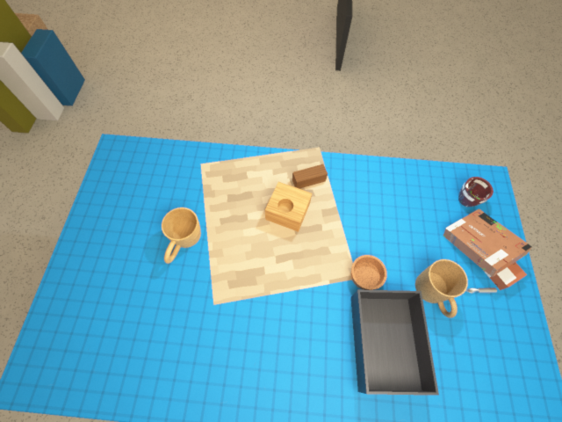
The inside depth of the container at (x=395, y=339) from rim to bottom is 59 millimetres.
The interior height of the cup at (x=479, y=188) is 46 millimetres.
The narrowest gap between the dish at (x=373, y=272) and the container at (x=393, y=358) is 9 millimetres.
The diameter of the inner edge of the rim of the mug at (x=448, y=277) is 66 millimetres.
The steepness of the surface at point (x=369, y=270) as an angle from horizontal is 0 deg.
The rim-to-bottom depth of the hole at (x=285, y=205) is 20 millimetres.
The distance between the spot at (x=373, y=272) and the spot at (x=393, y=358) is 163 millimetres.
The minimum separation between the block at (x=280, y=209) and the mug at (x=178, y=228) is 138 millimetres.
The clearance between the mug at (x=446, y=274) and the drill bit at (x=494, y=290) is 14 millimetres.
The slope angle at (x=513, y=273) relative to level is 0 deg.
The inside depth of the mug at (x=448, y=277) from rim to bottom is 71 millimetres.
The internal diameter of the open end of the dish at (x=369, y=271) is 61 millimetres.
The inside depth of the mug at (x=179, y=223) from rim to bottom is 55 millimetres.
